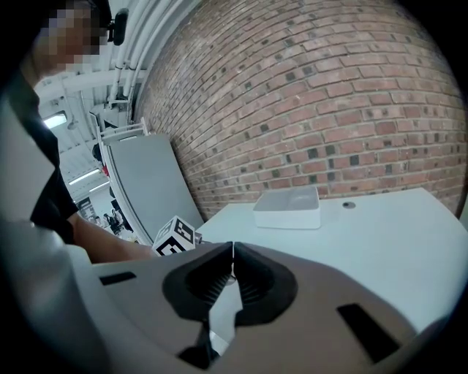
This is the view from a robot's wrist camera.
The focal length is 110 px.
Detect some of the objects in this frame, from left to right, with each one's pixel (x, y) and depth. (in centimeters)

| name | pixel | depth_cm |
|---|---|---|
| gray whiteboard | [148, 170] | 71.2 |
| black and white marker cube | [178, 236] | 17.8 |
| white rectangular bin | [295, 208] | 35.2 |

